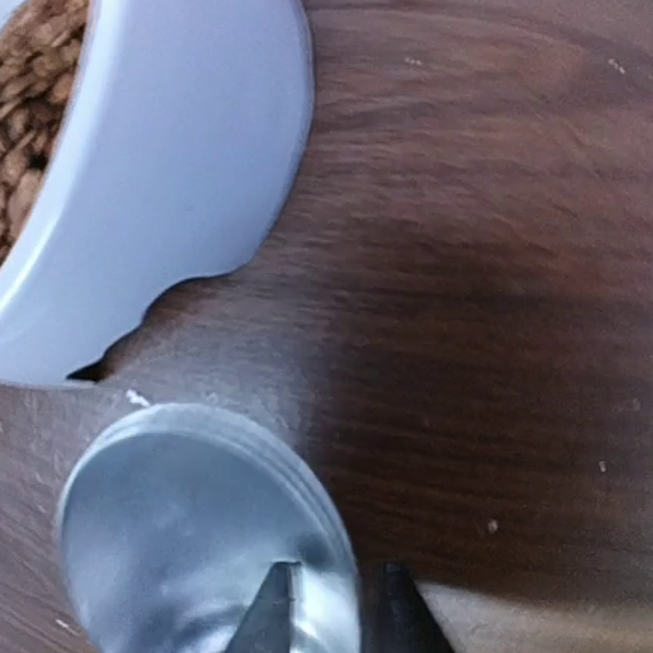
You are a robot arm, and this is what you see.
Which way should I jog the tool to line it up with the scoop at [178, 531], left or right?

left

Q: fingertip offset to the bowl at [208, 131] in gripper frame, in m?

left: 0.025 metres, up: 0.081 metres and forward: 0.035 metres

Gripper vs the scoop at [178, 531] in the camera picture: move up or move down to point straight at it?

up

